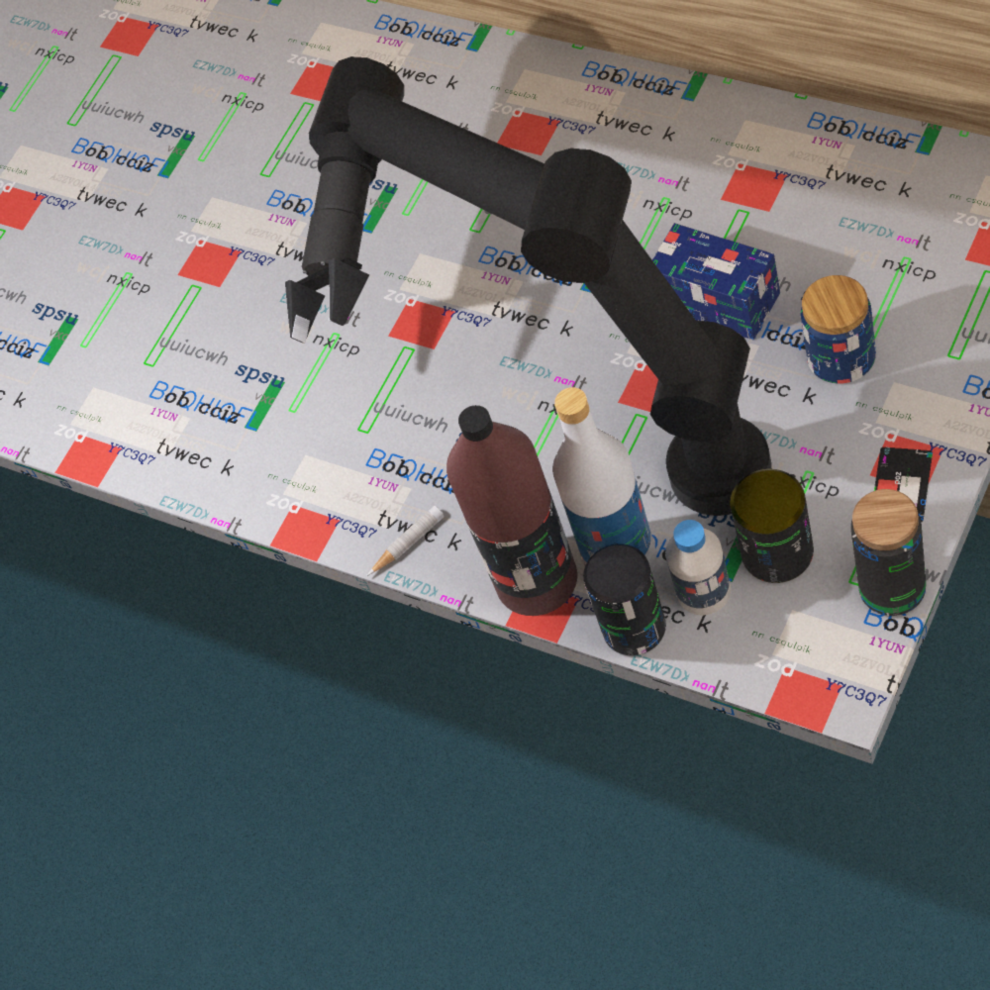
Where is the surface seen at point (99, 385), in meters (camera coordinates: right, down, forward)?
(-0.458, -0.127, 2.556)

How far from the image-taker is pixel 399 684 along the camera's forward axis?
10.719 ft

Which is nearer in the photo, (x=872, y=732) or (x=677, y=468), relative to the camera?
(x=872, y=732)

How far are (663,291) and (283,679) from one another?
4.655 ft

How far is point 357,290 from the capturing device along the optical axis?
7.449 ft

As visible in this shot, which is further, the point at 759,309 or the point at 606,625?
the point at 759,309

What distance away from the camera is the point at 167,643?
3385 millimetres

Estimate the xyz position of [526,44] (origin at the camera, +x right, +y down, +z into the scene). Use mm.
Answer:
(38, -550, 2695)

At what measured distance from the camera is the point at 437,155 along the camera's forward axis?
215.2 cm

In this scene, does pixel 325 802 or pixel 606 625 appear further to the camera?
pixel 325 802

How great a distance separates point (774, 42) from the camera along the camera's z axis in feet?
8.23

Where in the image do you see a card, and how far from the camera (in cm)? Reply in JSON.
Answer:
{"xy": [905, 473], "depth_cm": 228.1}

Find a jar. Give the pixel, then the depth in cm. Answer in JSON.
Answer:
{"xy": [838, 329], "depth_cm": 226.6}

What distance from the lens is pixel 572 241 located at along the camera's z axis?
194.7 cm

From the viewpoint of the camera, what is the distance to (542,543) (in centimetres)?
217.8

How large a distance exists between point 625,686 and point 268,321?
2.998 feet

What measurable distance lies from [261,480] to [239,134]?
510 mm

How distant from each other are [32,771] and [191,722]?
25.3cm

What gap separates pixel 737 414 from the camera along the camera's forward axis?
2.21m
